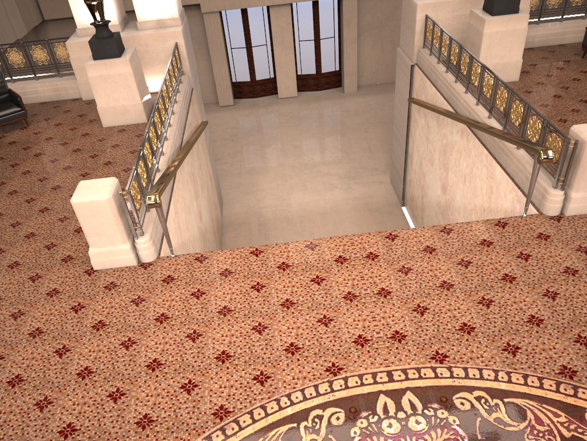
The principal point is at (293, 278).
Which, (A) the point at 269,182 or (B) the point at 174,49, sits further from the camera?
(A) the point at 269,182

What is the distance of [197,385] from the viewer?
3.93 m

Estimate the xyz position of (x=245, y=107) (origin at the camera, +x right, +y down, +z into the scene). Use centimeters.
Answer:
(-153, -537, 1591)

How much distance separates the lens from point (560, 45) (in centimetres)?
911

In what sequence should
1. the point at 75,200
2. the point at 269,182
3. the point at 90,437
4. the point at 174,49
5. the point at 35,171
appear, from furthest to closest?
the point at 269,182 > the point at 174,49 > the point at 35,171 > the point at 75,200 > the point at 90,437

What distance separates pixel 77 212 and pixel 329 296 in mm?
2491

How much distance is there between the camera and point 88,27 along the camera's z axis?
8.49 meters

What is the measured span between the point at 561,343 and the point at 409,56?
7.01 metres

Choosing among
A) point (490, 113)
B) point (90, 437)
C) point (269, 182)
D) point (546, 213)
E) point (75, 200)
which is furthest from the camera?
point (269, 182)

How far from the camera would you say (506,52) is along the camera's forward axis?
775 cm

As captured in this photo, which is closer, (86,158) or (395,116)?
(86,158)

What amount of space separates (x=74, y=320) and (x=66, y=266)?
0.88 meters

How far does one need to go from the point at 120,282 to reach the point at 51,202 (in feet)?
6.93

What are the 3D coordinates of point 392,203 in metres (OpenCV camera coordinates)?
(2.18, -1.64, 11.06)

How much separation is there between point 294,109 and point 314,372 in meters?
13.0

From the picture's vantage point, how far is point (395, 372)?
3876mm

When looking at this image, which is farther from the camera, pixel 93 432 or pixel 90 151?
pixel 90 151

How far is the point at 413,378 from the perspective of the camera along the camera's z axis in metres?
3.82

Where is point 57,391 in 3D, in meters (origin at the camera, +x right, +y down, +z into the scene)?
(-1.87, 0.89, 4.00)

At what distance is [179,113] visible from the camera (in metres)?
7.55

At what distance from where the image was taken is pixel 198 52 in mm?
15495

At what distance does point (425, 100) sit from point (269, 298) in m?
5.76

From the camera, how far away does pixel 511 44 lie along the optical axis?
7.67 m
